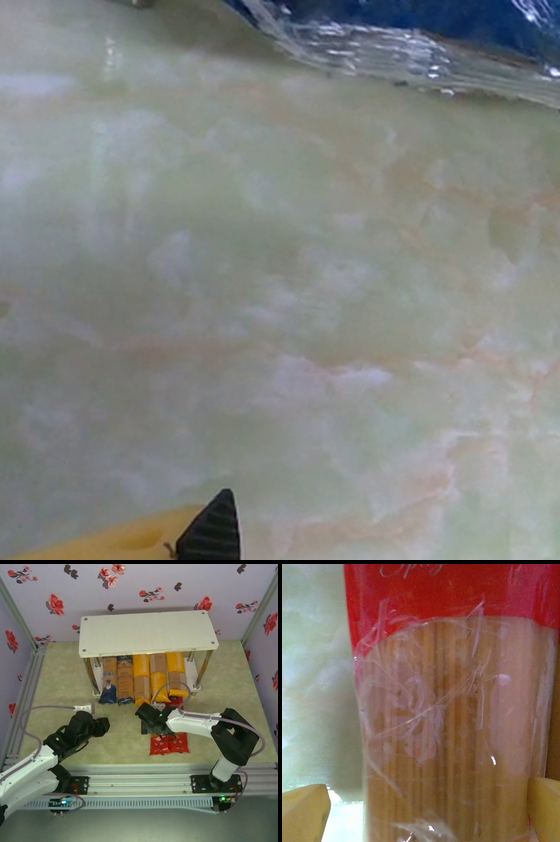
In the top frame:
The camera's distance to the spot at pixel (8,183) comes out to 193 mm.
The camera's distance to the spot at pixel (204,259) comes out to 201 mm.
The camera's distance to the spot at pixel (390,425) comes out to 200 mm.
The camera's distance to the spot at pixel (553,65) comes out to 134 mm.
